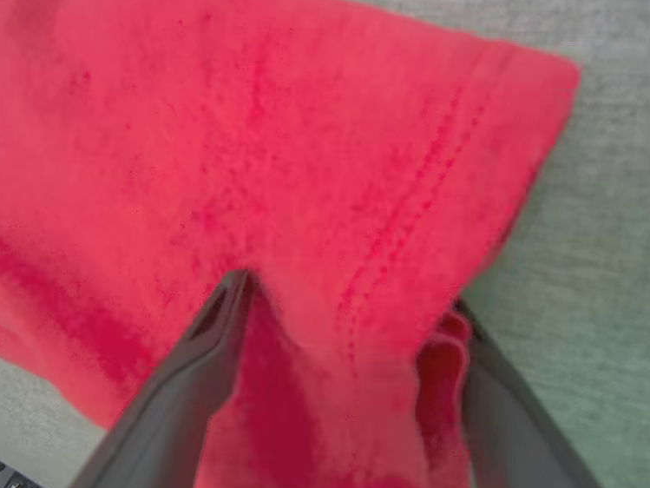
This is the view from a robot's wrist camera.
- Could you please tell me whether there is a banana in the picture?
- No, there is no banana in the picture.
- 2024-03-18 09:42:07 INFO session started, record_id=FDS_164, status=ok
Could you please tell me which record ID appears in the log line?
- The record ID in the log line is FDS_164.
- Determine whether the garment at pixel (168, 123) is positioned at a distance of less than 200 millimeters from the camera. Write 1 for yes and 0 for no.
- 1
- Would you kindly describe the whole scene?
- A close-up view shows a piece of pinkish-red fabric with a double line of stitching near one edge. Two dark gripper fingers reach in from the bottom and appear to be holding the fabric. Behind it is a plain greyish-green surface.
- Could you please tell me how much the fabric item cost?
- I'm sorry, but the photo can't show what the fabric item cost.
